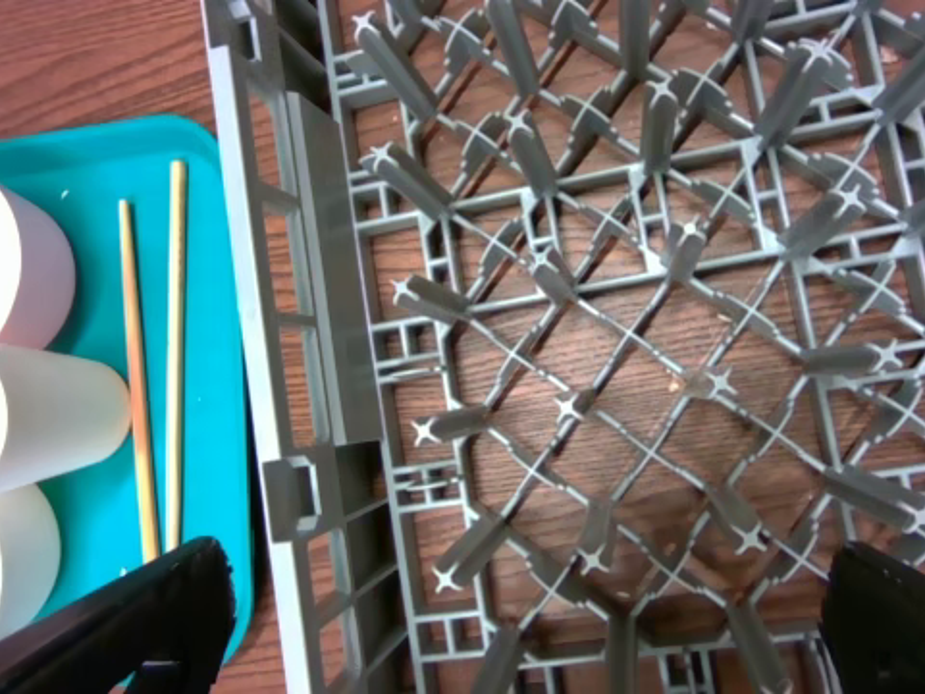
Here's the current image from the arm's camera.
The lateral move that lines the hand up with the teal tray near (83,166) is 26.4 cm left.
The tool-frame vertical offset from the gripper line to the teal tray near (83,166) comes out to 1.5 cm up.
